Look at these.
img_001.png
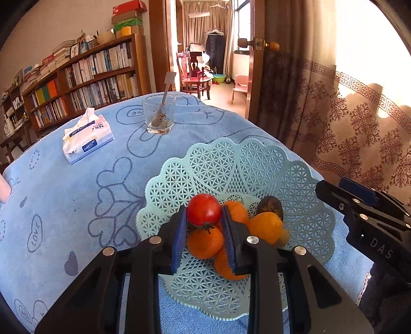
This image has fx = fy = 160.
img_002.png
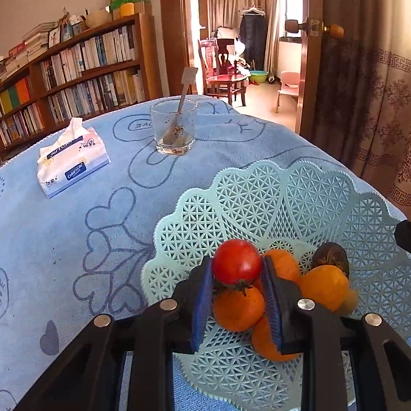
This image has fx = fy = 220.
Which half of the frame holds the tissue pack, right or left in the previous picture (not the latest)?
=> Left
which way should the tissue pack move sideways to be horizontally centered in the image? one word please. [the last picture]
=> Right
